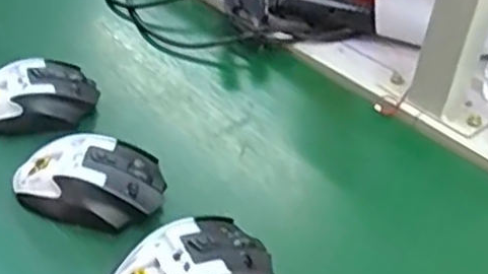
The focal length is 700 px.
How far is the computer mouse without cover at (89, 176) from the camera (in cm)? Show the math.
Opposite edges: (15, 171), (163, 202)
Physical size ≈ 11.8 cm
Size in the image = √((163 − 15)² + (202 − 171)²) = 151 px
Distance = focal length × physical size ÷ size in the image = 700 × 11.8 ÷ 151 = 54.7 cm
